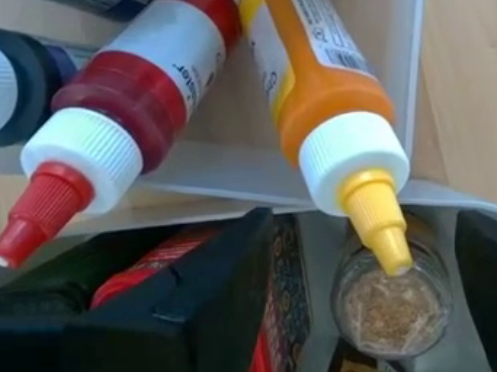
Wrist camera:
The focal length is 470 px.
From the viewpoint of someone standing in front of the camera but facing toward the lens, on which side, right or left, does the orange bottle near (333, 114) sit relative to the red-capped bottle near (127, 103)? Left.
Which half of the photo would a careless crop have to discard to lose the orange bottle near (333, 114), left or right? Right.
If the gripper moved a little to the left in this view, would it get closer to the red-capped bottle near (127, 103)? Yes.
